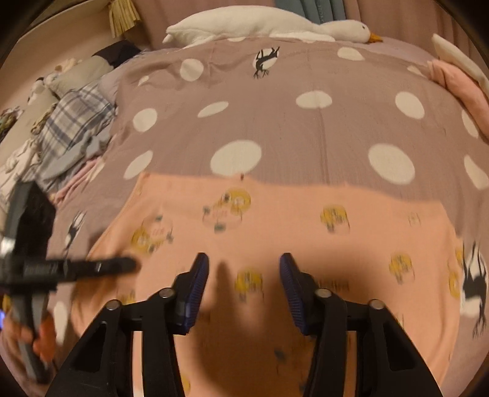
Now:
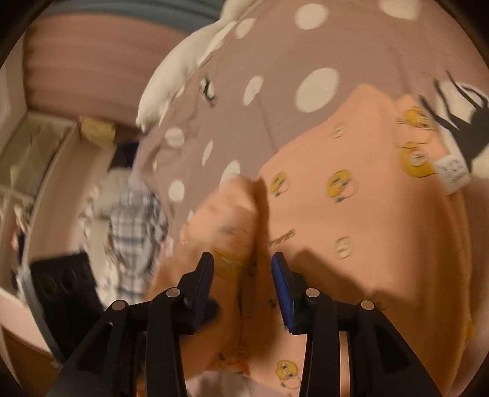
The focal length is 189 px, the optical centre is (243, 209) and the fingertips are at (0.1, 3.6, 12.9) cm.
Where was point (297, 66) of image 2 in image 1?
[378, 127]
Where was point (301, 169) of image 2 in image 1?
[367, 224]
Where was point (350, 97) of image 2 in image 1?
[428, 203]
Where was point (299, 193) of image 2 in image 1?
[360, 246]
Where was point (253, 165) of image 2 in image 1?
[284, 163]
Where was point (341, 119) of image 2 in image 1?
[416, 212]
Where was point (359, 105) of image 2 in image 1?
[433, 216]
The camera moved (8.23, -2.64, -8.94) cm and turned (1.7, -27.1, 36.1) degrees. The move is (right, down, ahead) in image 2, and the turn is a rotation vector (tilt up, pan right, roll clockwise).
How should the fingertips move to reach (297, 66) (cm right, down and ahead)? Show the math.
Match in image 1: (378, 127)
Lens distortion: too large to triangulate
Depth ≈ 20.9 cm
Right of the camera ≈ 7.8 cm
Down from the camera ≈ -21.0 cm
From the fingertips = (right, down, depth) - fingertips = (7.8, -21.0, 20.9) - (0.1, 3.6, 12.9) = (7.7, -24.6, 8.0) cm
Is that point where the fingertips would close? no
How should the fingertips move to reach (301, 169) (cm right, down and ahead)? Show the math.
Match in image 1: (367, 224)
Lens distortion: too large to triangulate
Depth ≈ 16.1 cm
Right of the camera ≈ 5.2 cm
Down from the camera ≈ -3.6 cm
From the fingertips = (right, down, depth) - fingertips = (5.2, -3.6, 16.1) - (0.1, 3.6, 12.9) = (5.1, -7.2, 3.2) cm
Is that point where the fingertips would close? no
